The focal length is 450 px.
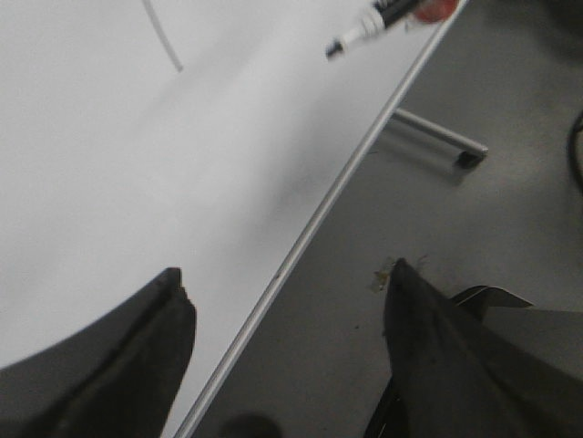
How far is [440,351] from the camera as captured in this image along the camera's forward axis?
8.5cm

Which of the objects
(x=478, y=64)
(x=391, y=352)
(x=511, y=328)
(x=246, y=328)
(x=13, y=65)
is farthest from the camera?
(x=478, y=64)

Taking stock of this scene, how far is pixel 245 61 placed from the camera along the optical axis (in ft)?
1.271

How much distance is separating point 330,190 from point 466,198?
2.881ft

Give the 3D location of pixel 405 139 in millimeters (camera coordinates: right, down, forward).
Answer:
(342, -179, 1346)

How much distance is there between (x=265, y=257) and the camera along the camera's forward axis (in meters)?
0.445

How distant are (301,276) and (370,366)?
27.9 centimetres

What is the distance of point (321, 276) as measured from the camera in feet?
3.912

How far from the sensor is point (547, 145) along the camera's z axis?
4.266ft

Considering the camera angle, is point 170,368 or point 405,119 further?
point 405,119

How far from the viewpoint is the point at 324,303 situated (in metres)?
1.163

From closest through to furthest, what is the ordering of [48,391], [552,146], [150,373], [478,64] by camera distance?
[48,391] < [150,373] < [552,146] < [478,64]

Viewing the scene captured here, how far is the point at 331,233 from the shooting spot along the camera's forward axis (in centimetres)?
123.8

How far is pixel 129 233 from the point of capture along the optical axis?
34.3 cm

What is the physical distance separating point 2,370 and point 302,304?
112.8 cm

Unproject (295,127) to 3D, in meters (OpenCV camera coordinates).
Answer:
(0.003, -0.071, 0.443)

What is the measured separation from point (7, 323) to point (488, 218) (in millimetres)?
1179

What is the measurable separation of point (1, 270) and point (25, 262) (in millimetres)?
14

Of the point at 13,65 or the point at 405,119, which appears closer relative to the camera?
the point at 13,65

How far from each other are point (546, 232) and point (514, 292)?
197 mm

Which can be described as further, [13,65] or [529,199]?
[529,199]

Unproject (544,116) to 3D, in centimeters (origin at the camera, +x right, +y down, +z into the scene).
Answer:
(74.9, -24.4, 133.9)

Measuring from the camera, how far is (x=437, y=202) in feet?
4.119
